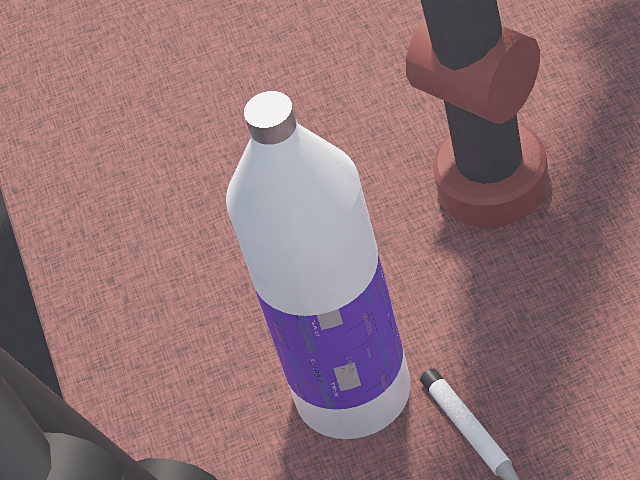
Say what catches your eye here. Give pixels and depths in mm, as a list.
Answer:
- bottle (317, 273): 1169 mm

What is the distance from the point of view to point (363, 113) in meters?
1.519

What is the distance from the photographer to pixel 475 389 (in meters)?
1.328

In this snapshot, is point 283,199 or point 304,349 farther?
point 304,349

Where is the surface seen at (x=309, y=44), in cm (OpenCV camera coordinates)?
(-0.9, -17.1, 158.2)

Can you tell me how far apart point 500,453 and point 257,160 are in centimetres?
29.9

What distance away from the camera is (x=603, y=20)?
60.46 inches

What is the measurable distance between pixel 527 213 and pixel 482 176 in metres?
0.050

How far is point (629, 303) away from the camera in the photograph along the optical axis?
135.1 cm

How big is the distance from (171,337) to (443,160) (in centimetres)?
25.5

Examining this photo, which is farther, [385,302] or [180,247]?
[180,247]

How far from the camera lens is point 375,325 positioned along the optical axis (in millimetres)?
1240

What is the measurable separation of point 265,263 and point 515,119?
29.7 centimetres

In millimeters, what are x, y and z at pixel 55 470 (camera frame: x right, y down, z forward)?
(-138, 120, 942)

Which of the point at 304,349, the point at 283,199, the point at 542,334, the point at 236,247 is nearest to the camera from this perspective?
the point at 283,199

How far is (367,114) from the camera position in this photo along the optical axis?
4.980 feet

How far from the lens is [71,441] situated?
0.954 metres

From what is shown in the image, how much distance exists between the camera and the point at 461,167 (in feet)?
4.606
